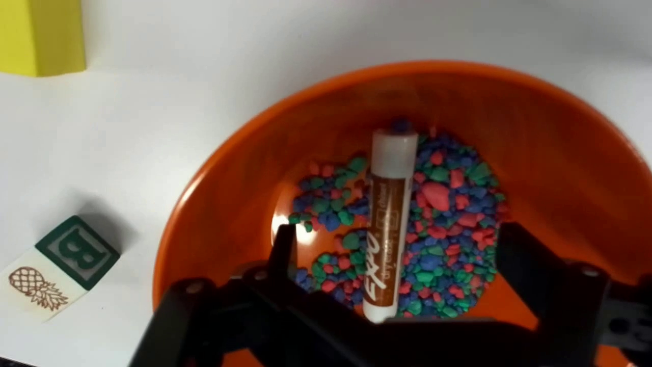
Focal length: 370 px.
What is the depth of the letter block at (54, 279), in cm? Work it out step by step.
True size ≈ 3.0 cm
Endpoints: (29, 248), (73, 302)
Size in the image = sqrt((73 - 29)^2 + (302 - 248)^2) = 70 px
Depth = focal length * true size / size in the image = 370 * 3.0 / 70 = 15.9 cm
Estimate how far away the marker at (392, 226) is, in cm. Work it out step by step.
True size ≈ 1.6 cm
Endpoints: (369, 223), (406, 228)
Size in the image = sqrt((406 - 369)^2 + (228 - 223)^2) = 37 px
Depth = focal length * true size / size in the image = 370 * 1.6 / 37 = 16.0 cm
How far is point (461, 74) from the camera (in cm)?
8.9
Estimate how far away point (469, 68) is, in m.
0.09
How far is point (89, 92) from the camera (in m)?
0.16
